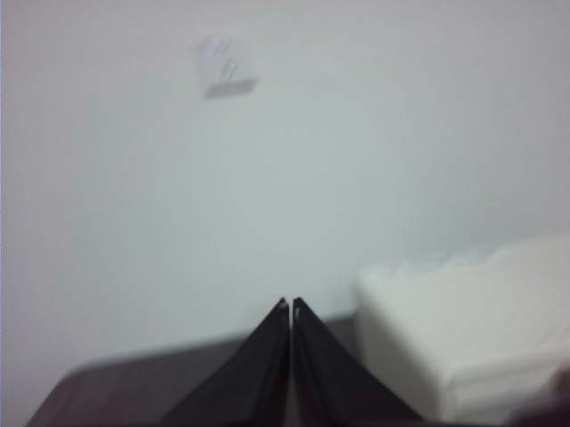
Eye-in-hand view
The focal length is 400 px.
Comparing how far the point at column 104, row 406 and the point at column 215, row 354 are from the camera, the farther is the point at column 215, row 354.
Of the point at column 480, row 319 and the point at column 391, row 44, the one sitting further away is the point at column 391, row 44.
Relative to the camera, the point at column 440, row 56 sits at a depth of 71 centimeters.
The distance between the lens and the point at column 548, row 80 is 74 centimeters.
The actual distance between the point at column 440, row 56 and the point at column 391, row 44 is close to 9 centimeters.
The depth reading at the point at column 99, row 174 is 68 centimeters.
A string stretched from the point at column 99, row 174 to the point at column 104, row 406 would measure 37 centimeters.
